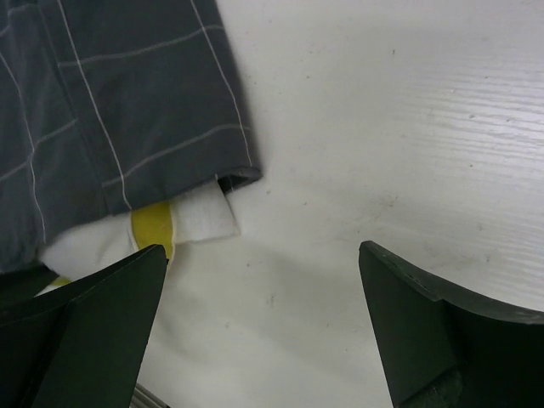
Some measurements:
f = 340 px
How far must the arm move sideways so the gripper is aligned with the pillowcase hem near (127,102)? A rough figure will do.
11 cm to the left
